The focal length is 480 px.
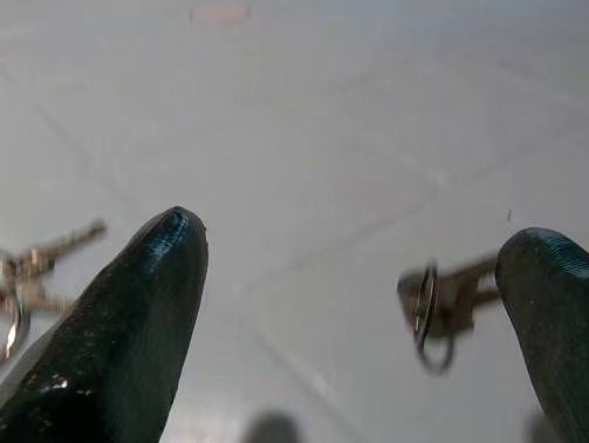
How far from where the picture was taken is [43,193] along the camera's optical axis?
0.747ft

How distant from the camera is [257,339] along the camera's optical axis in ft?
0.53

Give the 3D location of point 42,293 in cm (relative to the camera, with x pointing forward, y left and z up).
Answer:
(17.8, 9.3, -2.7)

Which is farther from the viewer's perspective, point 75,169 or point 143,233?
point 75,169

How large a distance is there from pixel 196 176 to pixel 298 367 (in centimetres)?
11.6

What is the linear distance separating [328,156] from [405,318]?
0.10m

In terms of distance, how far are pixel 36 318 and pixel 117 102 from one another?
0.17 m

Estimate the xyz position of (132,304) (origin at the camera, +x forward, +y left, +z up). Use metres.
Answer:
(0.069, 0.023, -0.012)

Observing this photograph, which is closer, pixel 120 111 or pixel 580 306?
pixel 580 306

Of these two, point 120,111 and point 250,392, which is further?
point 120,111

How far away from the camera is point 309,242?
0.19m

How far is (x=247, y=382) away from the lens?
0.15 m

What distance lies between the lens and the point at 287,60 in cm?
32.8

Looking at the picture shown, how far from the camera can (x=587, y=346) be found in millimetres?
70

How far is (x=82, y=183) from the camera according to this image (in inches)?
9.16

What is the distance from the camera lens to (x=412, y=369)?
149mm

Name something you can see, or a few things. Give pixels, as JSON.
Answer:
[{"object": "ring", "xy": [440, 300]}]

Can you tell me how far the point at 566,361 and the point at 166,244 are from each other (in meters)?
0.07
